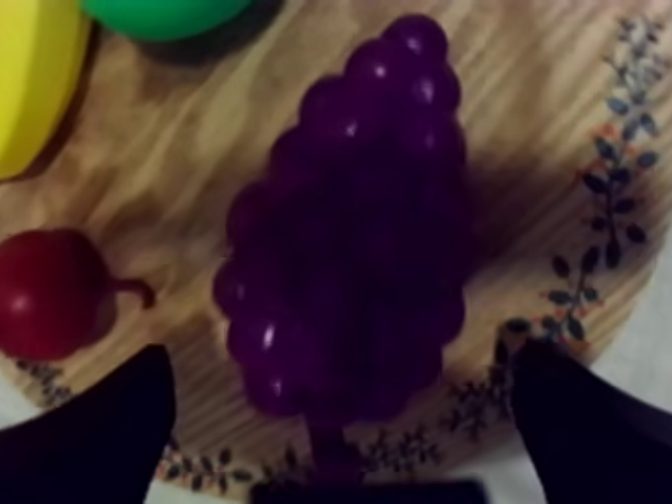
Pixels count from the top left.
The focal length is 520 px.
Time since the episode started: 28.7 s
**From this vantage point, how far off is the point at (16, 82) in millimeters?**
It's about 145 mm away.

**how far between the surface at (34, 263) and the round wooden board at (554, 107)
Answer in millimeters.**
Roughly 178 mm in a straight line.

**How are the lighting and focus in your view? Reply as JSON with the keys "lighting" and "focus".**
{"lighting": "dim", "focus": "slightly soft"}

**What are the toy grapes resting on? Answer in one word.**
Board

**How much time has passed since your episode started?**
28.7 seconds have passed since the episode started.

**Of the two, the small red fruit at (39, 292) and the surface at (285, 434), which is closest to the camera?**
The closer one is the small red fruit at (39, 292).

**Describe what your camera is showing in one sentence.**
A toy bunch of purple grapes lies on a wooden board with a painted leafy border, with a red toy fruit and parts of a yellow and a green object nearby, and dark gripper fingers at the bottom edge.

